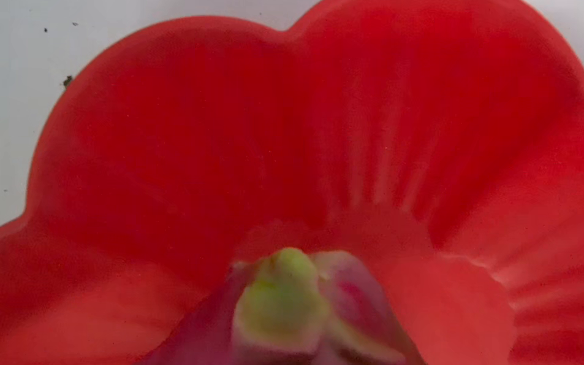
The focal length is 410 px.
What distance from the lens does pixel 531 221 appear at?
0.136 metres

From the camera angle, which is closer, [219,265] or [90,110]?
[90,110]

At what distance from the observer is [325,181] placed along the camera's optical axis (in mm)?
152

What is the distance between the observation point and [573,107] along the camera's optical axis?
0.110 metres

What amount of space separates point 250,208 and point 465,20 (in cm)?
9.3

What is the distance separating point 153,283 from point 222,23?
0.089 m

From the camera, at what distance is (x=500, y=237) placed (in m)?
0.145

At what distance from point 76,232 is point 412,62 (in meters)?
0.114

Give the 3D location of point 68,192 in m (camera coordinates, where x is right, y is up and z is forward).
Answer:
(-0.066, -0.003, 0.127)

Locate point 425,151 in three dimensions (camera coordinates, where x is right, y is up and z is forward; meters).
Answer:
(0.047, 0.010, 0.140)

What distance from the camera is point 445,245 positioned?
0.507ft

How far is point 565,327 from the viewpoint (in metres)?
0.139

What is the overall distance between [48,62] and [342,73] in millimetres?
129

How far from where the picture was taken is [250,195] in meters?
0.153

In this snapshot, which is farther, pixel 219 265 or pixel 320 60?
pixel 219 265

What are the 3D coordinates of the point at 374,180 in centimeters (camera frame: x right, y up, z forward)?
(3.1, 0.1, 15.2)

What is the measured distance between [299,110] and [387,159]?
0.120ft

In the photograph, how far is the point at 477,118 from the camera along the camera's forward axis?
5.00 inches

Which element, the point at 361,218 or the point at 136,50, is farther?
the point at 361,218

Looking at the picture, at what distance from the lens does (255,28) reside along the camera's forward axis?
118 millimetres

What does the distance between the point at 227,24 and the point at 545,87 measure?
9.1 cm
